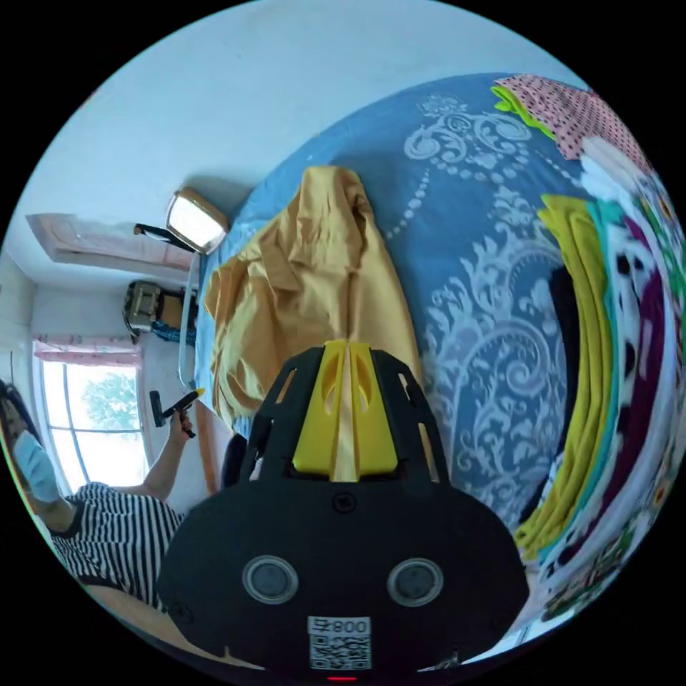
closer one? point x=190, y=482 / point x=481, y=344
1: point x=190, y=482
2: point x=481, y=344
2
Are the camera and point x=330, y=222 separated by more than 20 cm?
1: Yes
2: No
1
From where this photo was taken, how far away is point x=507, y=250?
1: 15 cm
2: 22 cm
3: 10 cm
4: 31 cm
1
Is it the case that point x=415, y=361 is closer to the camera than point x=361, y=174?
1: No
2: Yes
2
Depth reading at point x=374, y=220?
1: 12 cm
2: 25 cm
2
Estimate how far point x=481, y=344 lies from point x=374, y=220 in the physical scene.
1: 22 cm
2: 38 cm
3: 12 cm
1
